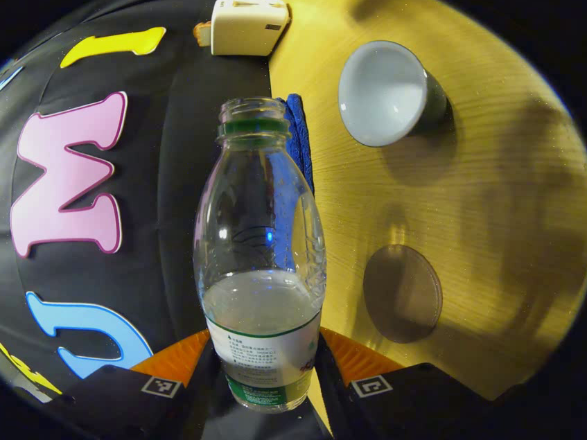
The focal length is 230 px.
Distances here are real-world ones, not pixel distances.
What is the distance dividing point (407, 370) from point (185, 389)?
97mm

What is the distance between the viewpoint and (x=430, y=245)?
14.7 cm

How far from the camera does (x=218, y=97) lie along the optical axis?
414 mm

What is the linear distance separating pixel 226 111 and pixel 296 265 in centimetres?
8.3

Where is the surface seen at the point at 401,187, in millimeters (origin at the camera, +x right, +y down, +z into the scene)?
(91, -31, 172)

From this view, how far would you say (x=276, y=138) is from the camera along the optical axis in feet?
0.299

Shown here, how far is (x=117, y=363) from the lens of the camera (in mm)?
279

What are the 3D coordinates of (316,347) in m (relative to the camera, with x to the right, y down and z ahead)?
(0.016, 0.082, 0.109)

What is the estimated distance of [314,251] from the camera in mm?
95

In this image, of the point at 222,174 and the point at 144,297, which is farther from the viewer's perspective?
the point at 144,297

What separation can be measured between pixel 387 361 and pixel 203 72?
62.5 cm

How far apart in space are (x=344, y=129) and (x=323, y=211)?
0.130m

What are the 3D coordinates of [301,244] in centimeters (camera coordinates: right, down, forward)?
(0.3, 1.1, 9.1)

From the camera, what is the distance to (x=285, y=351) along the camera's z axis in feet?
0.286

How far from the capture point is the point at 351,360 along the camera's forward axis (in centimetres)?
9.2

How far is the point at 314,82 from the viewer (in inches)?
10.93

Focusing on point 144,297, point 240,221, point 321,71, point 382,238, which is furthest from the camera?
point 144,297

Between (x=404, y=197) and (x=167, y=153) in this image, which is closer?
(x=404, y=197)

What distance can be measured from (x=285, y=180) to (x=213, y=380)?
120 mm

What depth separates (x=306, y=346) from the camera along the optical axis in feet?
0.315

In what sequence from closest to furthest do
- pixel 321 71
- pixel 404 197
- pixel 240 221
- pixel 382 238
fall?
pixel 240 221
pixel 404 197
pixel 382 238
pixel 321 71

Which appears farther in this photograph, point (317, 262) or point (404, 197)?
point (404, 197)

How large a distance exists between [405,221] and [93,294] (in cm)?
51.1
